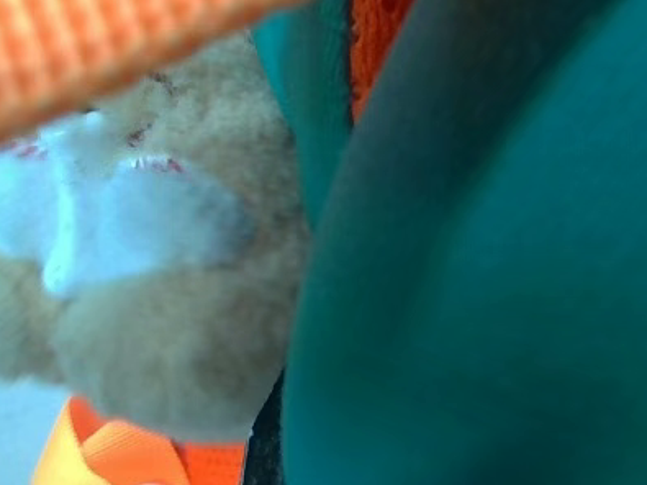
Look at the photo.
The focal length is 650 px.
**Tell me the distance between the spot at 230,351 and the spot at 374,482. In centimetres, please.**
2.6 centimetres

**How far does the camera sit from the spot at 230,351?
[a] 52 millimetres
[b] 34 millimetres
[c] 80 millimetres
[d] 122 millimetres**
c

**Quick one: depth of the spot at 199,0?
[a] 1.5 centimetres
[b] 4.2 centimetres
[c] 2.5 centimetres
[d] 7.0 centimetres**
b

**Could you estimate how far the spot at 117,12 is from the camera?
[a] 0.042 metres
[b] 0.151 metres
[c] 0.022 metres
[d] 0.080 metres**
a

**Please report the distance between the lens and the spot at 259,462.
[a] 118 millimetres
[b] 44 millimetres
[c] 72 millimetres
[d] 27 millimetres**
c

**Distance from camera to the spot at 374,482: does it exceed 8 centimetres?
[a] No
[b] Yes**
a

